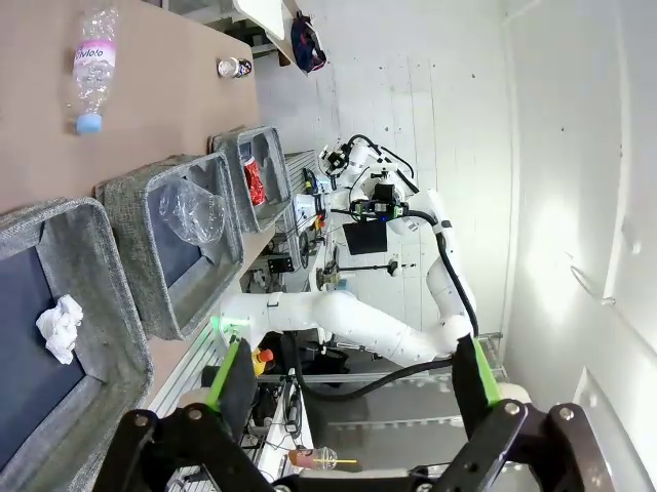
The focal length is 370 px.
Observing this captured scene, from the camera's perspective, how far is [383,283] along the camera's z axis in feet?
13.517

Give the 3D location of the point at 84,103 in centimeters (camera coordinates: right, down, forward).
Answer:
(-29.2, -17.5, 34.5)

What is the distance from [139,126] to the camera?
487mm

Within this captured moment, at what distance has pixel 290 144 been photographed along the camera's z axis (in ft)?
12.355

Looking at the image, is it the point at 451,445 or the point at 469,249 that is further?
the point at 469,249

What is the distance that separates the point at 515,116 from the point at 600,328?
2285mm

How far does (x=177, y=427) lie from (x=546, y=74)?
11.016 feet

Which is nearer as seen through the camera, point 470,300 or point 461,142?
point 470,300

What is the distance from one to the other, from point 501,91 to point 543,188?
1.134 meters

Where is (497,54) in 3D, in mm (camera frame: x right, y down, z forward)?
(1663, -1988, 3136)

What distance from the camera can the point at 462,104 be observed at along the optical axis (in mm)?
3384

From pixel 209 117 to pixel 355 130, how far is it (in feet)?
10.145

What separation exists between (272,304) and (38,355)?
0.753 m

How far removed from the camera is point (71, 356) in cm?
31.3

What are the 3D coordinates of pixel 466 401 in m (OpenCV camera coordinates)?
(0.044, 0.049, 0.110)

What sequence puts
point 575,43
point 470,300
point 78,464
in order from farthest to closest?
point 575,43 → point 470,300 → point 78,464

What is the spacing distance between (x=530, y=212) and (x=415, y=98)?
5.217 ft

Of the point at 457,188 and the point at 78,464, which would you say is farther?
the point at 457,188

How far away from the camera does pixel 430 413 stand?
328.3cm

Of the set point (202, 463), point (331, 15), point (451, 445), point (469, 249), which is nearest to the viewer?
point (202, 463)

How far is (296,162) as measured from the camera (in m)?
2.296

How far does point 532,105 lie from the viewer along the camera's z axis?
288.6cm

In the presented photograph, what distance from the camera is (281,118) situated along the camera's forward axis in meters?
3.685
